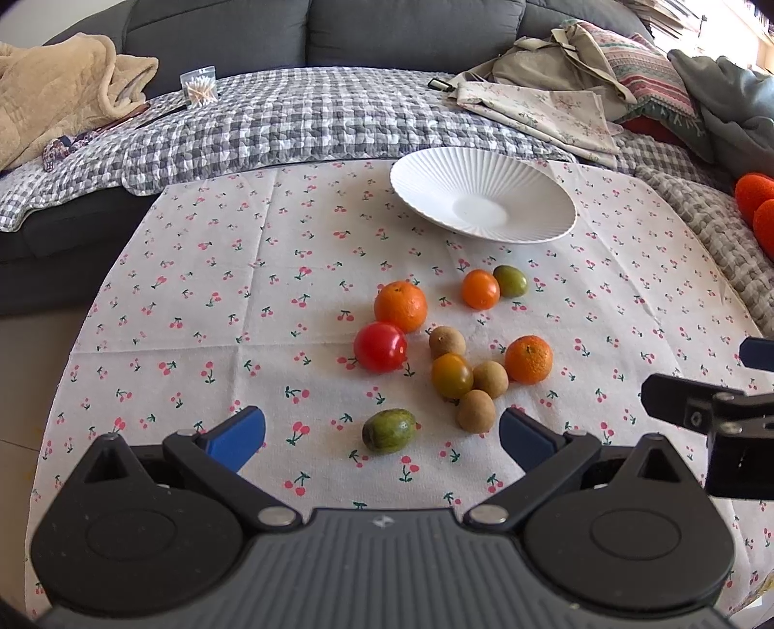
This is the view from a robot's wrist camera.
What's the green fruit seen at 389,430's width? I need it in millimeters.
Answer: Roughly 35 mm.
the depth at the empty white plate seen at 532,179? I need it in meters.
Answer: Roughly 0.407 m.
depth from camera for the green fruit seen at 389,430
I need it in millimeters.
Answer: Roughly 216 mm.
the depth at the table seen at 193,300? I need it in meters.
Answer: Roughly 0.304 m.
